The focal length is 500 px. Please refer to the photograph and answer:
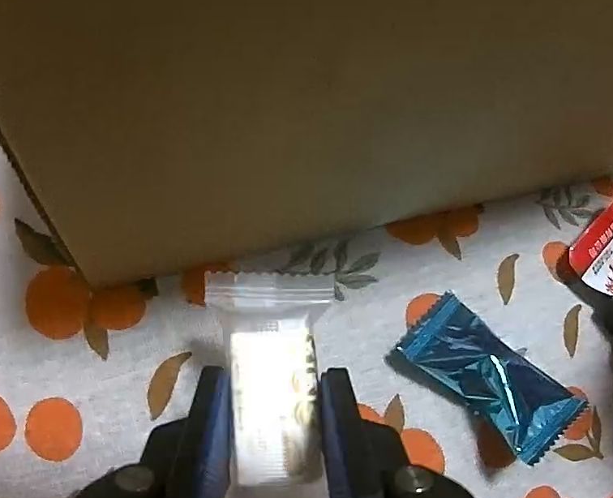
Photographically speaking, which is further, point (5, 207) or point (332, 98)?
point (5, 207)

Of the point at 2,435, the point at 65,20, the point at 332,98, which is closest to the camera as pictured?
the point at 65,20

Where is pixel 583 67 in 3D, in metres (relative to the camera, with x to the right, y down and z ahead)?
(0.081, -0.052, 0.122)

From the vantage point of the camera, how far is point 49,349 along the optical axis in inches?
5.98

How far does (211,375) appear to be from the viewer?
11.3 cm

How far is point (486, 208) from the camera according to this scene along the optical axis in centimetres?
20.9

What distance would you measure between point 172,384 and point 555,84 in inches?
5.95

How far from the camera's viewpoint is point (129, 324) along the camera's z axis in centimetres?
16.2

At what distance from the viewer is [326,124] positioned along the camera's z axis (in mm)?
115

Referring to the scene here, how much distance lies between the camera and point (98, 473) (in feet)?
0.45

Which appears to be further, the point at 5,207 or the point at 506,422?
the point at 5,207

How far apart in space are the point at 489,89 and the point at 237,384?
3.88 inches

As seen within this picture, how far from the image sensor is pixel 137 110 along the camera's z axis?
0.09 metres

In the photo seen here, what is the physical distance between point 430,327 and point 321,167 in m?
0.07

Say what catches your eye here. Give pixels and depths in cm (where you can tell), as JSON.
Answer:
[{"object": "blue foil packet", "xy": [486, 379], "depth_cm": 15.6}, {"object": "cardboard box", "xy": [324, 92], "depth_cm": 10.3}, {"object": "clear-wrapped white snack", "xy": [269, 404]}]

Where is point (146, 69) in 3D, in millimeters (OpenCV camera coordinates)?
(-28, -32, 81)

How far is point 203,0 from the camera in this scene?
0.233 feet

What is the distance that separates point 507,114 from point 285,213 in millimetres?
75
